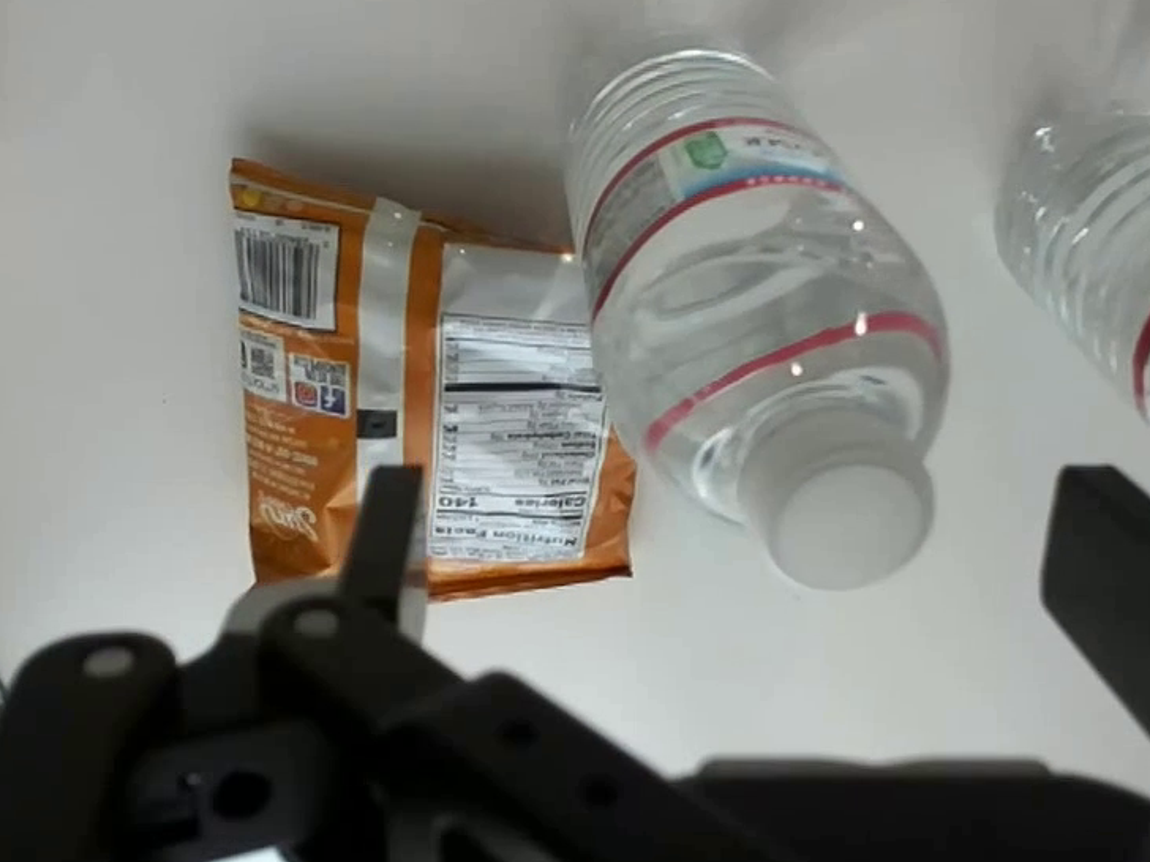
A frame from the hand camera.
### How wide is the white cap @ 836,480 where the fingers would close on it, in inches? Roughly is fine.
Roughly 1in.

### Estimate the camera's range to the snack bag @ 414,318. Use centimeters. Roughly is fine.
Estimated at 34cm.

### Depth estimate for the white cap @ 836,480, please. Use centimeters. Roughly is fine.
The camera is 17cm from the white cap @ 836,480.

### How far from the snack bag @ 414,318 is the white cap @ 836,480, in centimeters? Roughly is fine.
Roughly 18cm in a straight line.

